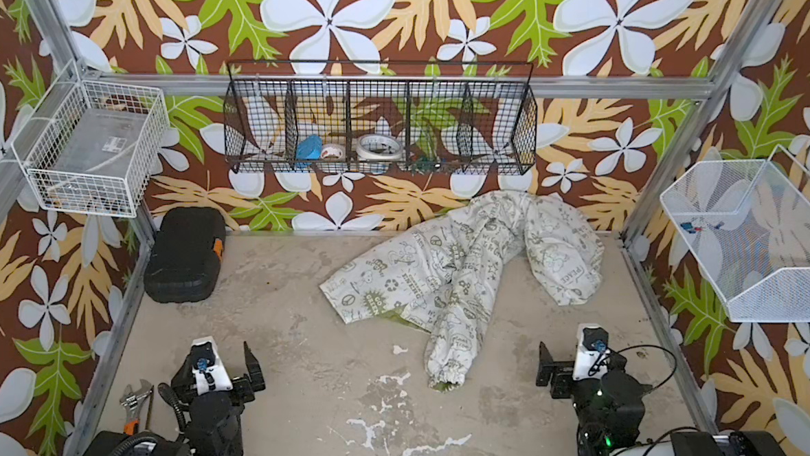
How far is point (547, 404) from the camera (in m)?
0.957
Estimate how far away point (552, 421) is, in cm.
93.5
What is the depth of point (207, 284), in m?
1.077
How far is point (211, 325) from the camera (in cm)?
106.7
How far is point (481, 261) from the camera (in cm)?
109.4
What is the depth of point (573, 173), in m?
1.146
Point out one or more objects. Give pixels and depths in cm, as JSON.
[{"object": "black tool case", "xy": [187, 248], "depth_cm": 112.4}]
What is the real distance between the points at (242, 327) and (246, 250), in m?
0.230
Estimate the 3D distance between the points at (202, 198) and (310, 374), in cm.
51.1
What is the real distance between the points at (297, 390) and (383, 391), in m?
0.168
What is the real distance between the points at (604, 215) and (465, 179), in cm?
37.1
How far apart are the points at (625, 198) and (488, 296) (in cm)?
44.5
